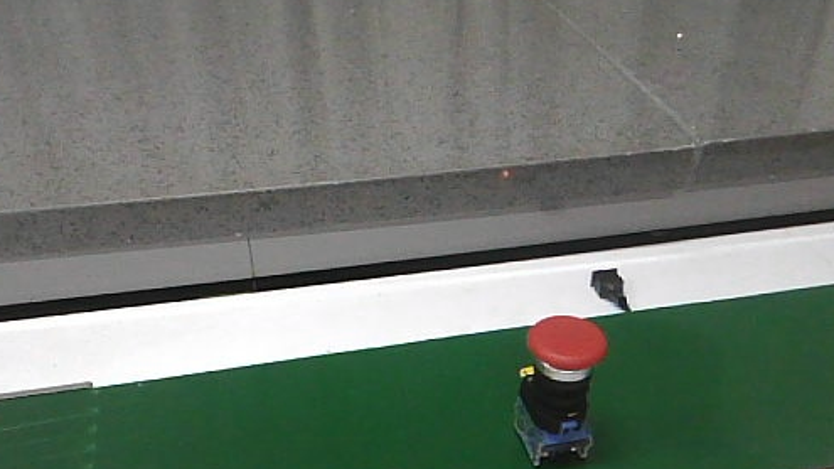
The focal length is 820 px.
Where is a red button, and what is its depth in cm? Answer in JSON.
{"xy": [566, 341], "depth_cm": 40.2}
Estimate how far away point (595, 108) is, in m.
0.730
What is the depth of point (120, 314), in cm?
67.0
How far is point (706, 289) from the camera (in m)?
0.677
